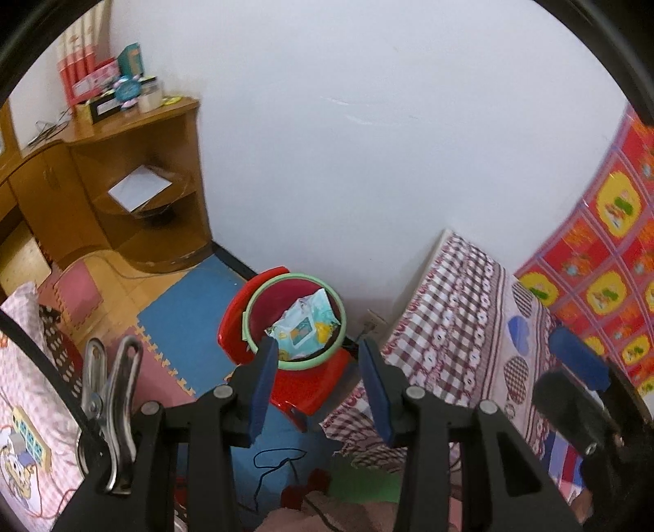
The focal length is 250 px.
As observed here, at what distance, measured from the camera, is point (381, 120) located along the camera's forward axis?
394 mm

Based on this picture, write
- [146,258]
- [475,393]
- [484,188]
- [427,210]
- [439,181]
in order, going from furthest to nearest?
[146,258] → [427,210] → [439,181] → [484,188] → [475,393]

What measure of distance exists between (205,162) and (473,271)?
89.4cm

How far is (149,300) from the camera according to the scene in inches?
40.14

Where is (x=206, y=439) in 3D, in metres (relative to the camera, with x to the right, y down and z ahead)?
(-0.031, 0.044, 0.055)

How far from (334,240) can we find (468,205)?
14.66 inches

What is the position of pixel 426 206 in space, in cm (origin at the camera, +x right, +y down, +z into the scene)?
(22.2, -14.9, 45.8)

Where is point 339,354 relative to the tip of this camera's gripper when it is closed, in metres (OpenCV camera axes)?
(0.071, 0.200, 0.643)

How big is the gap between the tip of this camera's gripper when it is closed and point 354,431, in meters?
0.233

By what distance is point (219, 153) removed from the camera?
2.336ft

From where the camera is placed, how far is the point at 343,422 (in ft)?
0.919

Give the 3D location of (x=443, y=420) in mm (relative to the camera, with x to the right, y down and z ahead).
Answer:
(40, 44, 63)

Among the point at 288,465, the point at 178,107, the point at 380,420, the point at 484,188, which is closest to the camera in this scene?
the point at 380,420

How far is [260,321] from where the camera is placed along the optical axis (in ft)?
2.158

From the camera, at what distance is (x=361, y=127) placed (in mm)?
425

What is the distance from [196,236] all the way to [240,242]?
0.333 m

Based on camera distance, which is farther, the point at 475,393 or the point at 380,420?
the point at 475,393

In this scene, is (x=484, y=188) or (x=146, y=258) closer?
(x=484, y=188)

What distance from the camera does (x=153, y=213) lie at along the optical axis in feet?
2.633

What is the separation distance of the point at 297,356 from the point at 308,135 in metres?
0.537

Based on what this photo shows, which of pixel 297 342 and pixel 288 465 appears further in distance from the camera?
pixel 288 465

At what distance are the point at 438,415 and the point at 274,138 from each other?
0.653 metres

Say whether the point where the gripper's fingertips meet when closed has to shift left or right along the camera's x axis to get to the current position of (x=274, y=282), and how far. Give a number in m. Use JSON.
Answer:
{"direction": "left", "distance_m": 0.110}

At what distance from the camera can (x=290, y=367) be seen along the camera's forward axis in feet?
1.674

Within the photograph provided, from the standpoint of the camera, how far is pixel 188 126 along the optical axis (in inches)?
25.62

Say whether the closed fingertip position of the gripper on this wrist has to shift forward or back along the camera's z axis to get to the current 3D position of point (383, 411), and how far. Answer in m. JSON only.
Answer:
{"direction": "back", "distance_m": 0.053}

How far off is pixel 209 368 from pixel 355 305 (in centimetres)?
63.6
